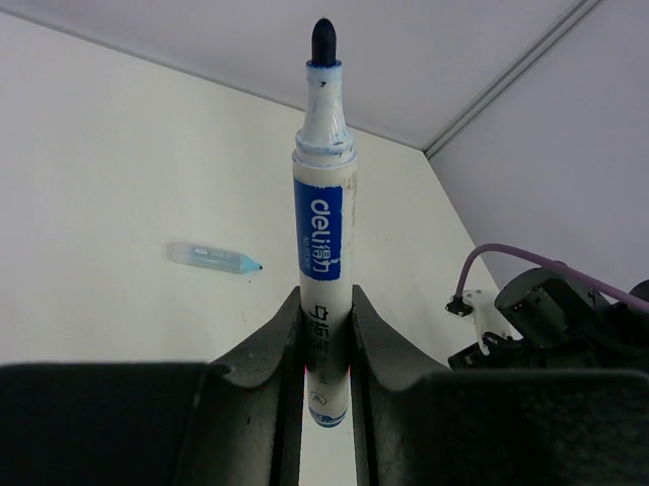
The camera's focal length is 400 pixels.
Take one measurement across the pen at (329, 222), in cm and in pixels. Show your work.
True span ≈ 1.5 cm
Opposite edges: (296, 222), (353, 222)
Span in the image = 353 − 296 = 57 px
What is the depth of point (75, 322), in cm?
32.6
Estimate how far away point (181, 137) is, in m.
0.519
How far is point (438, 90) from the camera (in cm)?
85.1
